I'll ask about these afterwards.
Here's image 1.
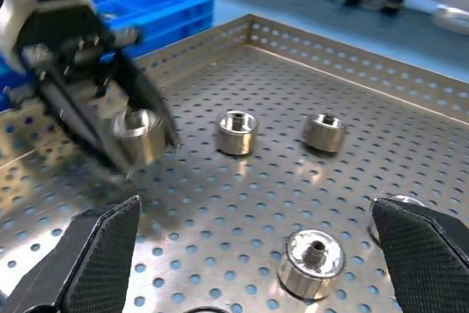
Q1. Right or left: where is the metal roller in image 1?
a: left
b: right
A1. b: right

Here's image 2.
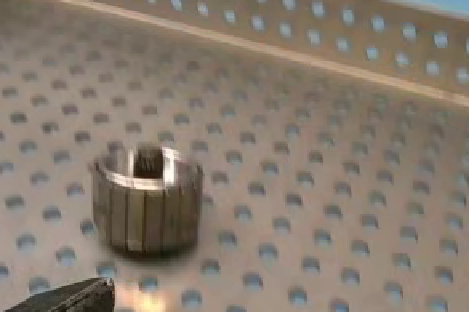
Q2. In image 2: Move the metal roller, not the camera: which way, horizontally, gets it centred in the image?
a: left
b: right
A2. b: right

